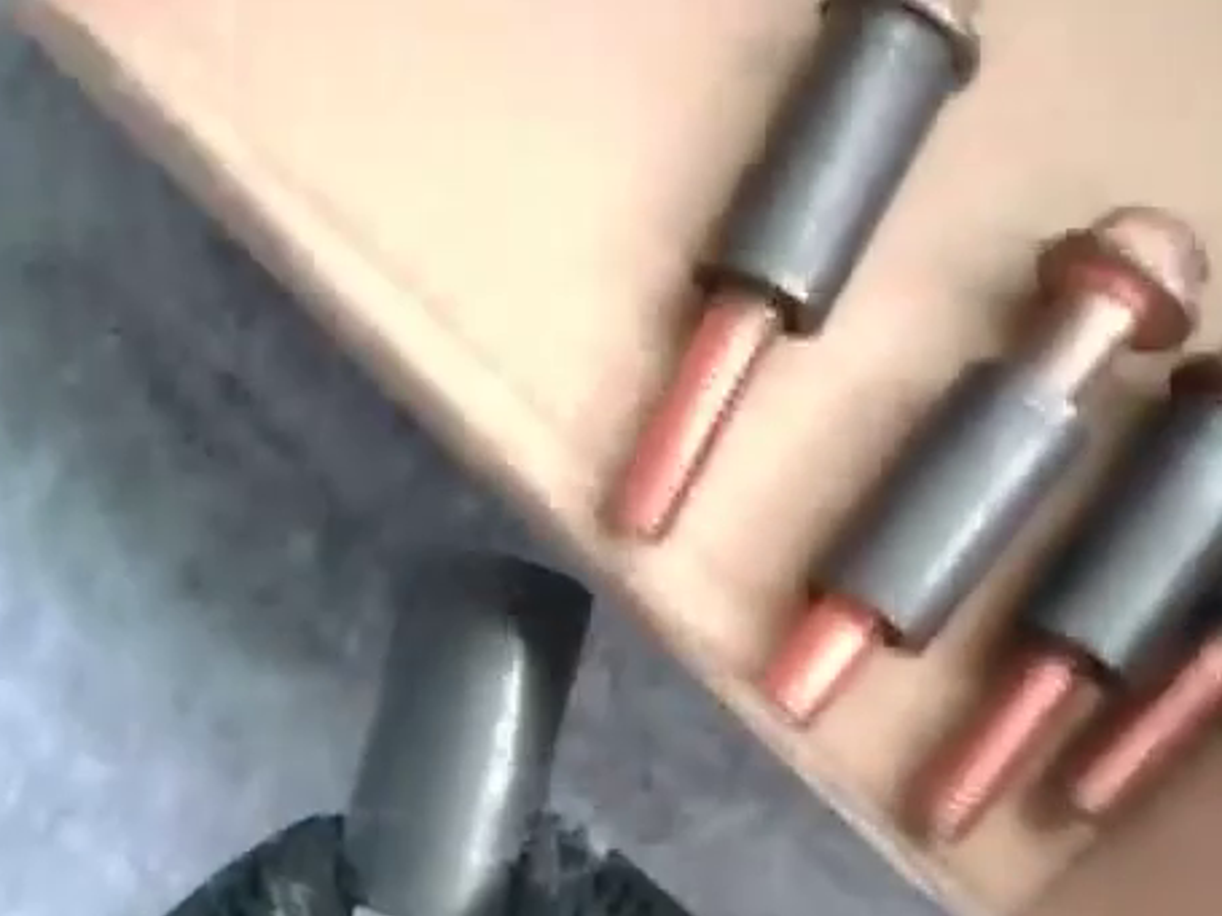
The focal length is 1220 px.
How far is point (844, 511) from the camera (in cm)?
15.4
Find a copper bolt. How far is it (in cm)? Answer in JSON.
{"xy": [739, 326], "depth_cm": 14.4}
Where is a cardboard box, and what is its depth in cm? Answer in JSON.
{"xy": [487, 178], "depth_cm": 14.9}
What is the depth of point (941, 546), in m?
0.141
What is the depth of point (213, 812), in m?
0.160
